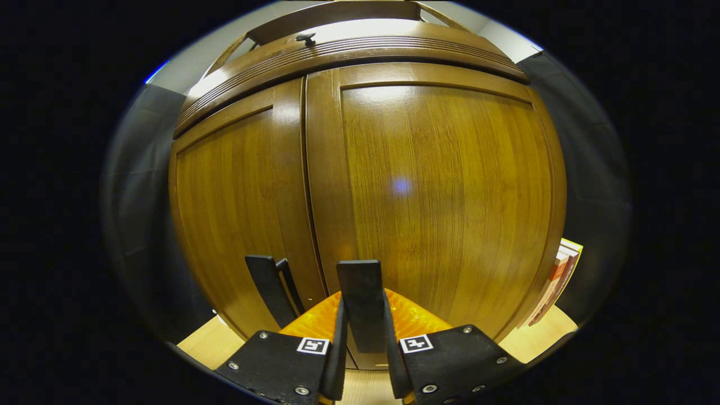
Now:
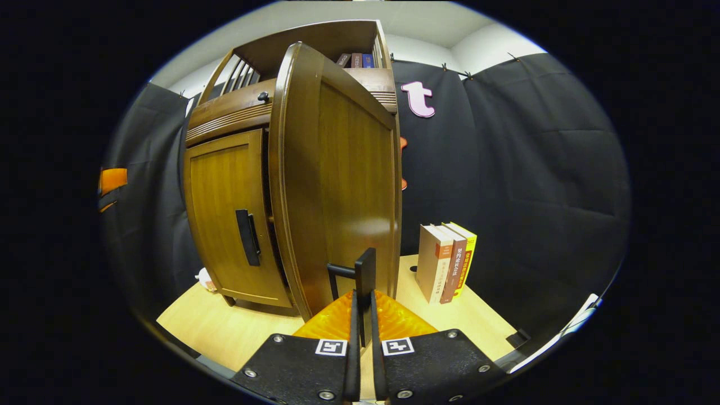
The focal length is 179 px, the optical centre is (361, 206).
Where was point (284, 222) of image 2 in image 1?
moved
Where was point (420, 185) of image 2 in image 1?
hidden
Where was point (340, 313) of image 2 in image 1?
on the gripper
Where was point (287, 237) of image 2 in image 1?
moved
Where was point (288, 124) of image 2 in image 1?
moved
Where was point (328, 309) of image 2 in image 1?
on the gripper
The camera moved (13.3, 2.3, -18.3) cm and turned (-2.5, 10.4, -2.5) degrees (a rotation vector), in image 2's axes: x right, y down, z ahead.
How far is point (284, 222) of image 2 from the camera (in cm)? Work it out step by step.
Match in image 1: it moved, so can't triangulate
Depth ~ 12.1 cm
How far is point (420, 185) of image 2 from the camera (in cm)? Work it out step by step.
Match in image 1: hidden, so can't triangulate
Depth ~ 85.8 cm
